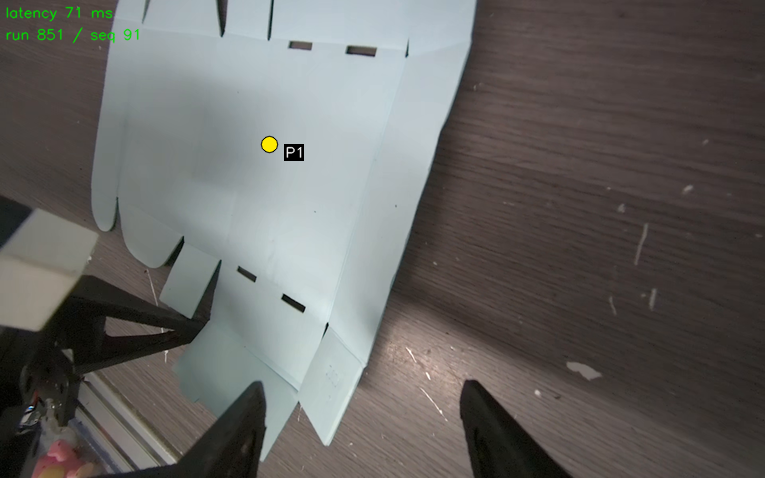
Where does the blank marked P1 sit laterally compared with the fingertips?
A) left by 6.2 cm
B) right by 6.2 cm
A
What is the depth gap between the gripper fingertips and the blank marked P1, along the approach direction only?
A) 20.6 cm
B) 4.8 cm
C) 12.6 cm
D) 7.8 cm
C
